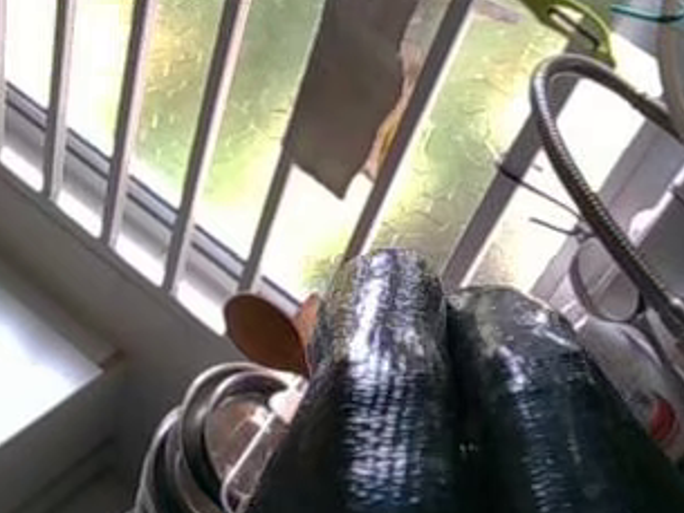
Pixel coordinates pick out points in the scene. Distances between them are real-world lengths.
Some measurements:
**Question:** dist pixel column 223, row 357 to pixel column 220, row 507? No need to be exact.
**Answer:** My estimate is 23 centimeters.

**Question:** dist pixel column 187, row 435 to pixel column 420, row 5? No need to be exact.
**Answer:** My estimate is 51 centimeters.

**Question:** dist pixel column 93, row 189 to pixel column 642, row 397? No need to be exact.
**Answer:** My estimate is 82 centimeters.

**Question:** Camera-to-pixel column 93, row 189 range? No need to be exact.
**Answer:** That's 125 centimeters.

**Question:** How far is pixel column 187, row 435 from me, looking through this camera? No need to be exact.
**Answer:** That's 98 centimeters.

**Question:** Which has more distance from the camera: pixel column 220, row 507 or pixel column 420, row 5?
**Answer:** Pixel column 220, row 507 lies farther out.

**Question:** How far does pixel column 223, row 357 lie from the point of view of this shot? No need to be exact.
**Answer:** Pixel column 223, row 357 sits about 116 centimeters away.

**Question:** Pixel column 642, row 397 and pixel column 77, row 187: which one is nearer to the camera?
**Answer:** I'd say pixel column 642, row 397.

